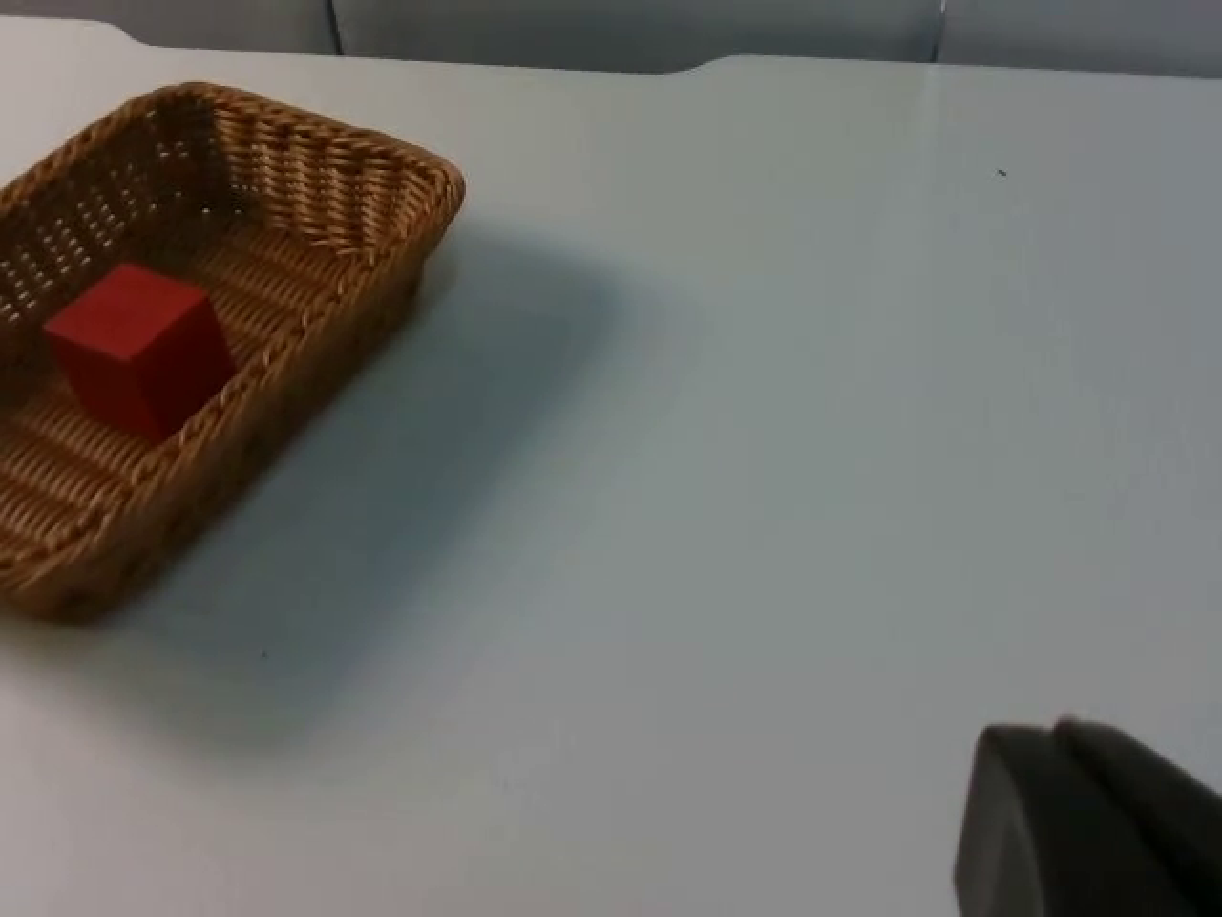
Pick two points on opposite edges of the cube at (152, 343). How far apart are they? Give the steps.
True size: about 7.6 cm
Edge pixels: (79, 402), (209, 299)
Size in the image = sqrt((209 - 79)^2 + (402 - 299)^2) = 166 px
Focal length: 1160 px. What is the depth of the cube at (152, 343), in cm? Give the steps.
Distance = focal length * true size / size in the image = 1160 * 7.6 / 166 = 53.1 cm
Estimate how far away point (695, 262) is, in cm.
61.9
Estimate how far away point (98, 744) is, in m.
0.433
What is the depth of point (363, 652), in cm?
45.6
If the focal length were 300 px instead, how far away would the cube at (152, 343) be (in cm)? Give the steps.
Distance = focal length * true size / size in the image = 300 * 7.6 / 166 = 13.7 cm
